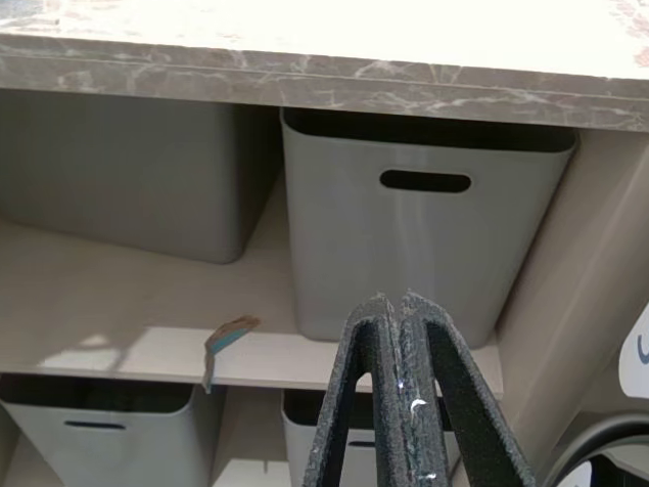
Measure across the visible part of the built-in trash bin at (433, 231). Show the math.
Real size ≈ 23.0 cm
Edges: (290, 223), (531, 238)
Apparent size = √((531 − 290)² + (238 − 223)²) = 241 px
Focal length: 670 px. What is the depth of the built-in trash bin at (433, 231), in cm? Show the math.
Depth = focal length × real size ÷ apparent size = 670 × 23.0 ÷ 241 = 63.9 cm
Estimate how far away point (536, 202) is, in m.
0.596
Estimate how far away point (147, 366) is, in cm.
76.5
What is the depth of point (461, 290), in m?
0.704
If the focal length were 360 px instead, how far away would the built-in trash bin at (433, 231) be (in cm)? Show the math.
Depth = focal length × real size ÷ apparent size = 360 × 23.0 ÷ 241 = 34.4 cm
